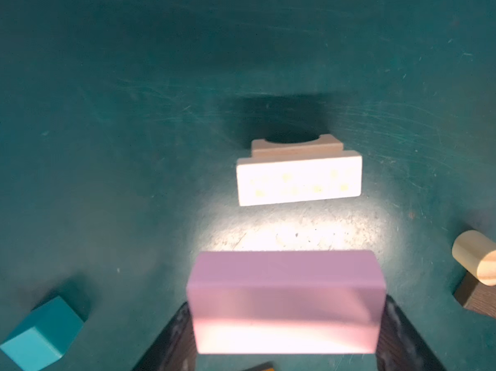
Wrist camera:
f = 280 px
Query: please estimate depth for the pale tan wooden plank at pixel 299,185
A. 96 millimetres
B. 57 millimetres
C. 272 millimetres
D. 161 millimetres
Result: D. 161 millimetres
Query: Depth reading at the pink painted wooden brick at pixel 284,300?
A. 82 millimetres
B. 372 millimetres
C. 175 millimetres
D. 39 millimetres
Result: A. 82 millimetres
Query: Okay, and how long is the pale tan wooden plank at pixel 299,185?
A. 133 millimetres
B. 72 millimetres
Result: B. 72 millimetres
Query: How wide must the gripper open to fit around the pale tan wooden plank at pixel 299,185?
A. 14 millimetres
B. 8 millimetres
C. 26 millimetres
Result: C. 26 millimetres
